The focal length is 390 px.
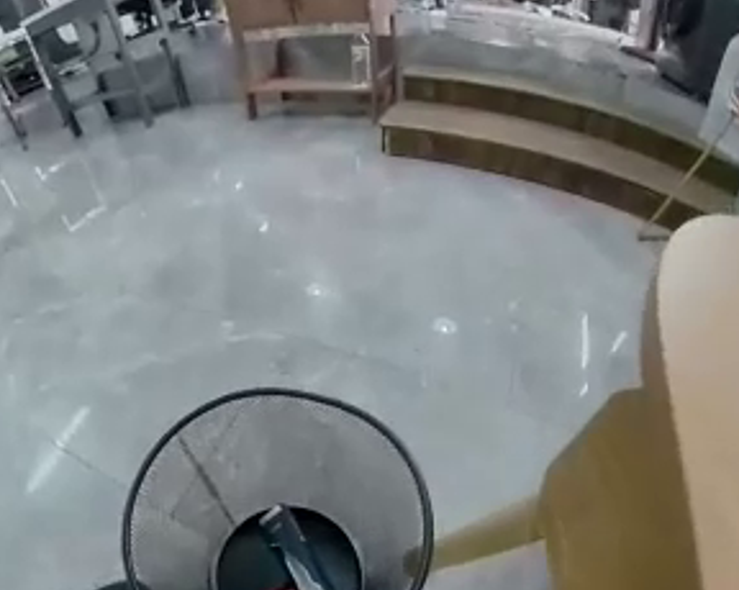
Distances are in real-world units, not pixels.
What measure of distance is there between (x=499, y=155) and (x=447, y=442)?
1.04 m

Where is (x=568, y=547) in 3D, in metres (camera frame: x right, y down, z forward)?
(0.118, 0.124, 0.187)

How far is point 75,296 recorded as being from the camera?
2.777 ft

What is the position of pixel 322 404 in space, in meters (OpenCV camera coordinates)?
(-0.038, 0.091, 0.326)

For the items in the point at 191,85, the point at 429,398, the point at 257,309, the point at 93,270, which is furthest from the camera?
the point at 191,85

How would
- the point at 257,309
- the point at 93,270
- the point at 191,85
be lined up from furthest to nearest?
the point at 191,85
the point at 93,270
the point at 257,309

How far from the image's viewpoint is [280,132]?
5.479 feet

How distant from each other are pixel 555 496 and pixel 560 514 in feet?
0.04

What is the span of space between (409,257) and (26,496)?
96.2 cm

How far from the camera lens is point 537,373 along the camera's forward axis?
747mm

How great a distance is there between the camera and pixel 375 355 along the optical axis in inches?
29.10

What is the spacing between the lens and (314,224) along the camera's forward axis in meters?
1.08

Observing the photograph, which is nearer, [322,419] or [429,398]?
[322,419]

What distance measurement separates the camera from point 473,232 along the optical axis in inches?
42.96

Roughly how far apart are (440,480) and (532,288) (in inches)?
21.10

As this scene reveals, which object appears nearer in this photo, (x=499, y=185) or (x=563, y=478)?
(x=563, y=478)

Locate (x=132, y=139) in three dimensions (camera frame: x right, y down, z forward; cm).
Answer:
(-114.8, -89.5, 182.8)

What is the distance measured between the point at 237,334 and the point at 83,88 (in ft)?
9.02

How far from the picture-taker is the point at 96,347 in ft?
2.33

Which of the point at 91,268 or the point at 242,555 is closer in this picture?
the point at 242,555

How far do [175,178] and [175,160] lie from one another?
207 millimetres

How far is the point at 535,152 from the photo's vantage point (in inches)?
51.55

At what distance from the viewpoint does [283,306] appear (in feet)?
2.71
